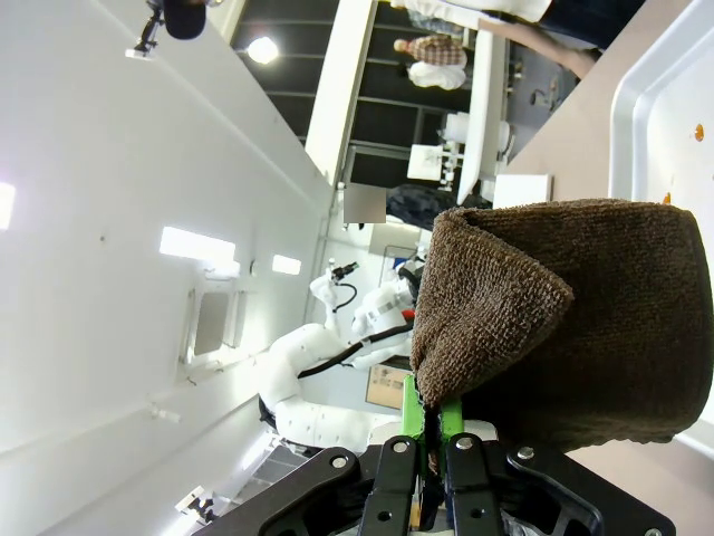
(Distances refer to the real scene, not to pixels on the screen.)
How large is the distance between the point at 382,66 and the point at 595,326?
7.281m

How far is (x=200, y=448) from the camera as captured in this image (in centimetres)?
321.7

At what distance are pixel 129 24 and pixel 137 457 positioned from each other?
261.7 cm

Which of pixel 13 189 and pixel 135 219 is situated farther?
pixel 135 219

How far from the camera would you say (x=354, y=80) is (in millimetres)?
5976

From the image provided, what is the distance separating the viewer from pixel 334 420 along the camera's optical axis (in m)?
0.910

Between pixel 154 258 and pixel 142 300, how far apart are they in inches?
10.96

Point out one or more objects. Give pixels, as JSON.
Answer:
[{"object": "brown cloth", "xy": [570, 323]}]

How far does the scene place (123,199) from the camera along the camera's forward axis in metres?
1.954

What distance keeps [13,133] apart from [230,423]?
3386 mm

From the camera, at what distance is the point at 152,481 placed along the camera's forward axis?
2.451m

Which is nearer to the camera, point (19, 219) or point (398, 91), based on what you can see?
point (19, 219)

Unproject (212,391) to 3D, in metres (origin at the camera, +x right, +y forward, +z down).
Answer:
(-1.222, 3.368, 0.981)

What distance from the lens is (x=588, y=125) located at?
511 mm

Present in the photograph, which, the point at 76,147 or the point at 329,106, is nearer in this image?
the point at 76,147

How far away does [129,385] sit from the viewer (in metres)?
2.208

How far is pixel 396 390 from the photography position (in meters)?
3.195

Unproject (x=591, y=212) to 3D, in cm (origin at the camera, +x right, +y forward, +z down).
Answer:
(7.4, 10.9, -2.1)
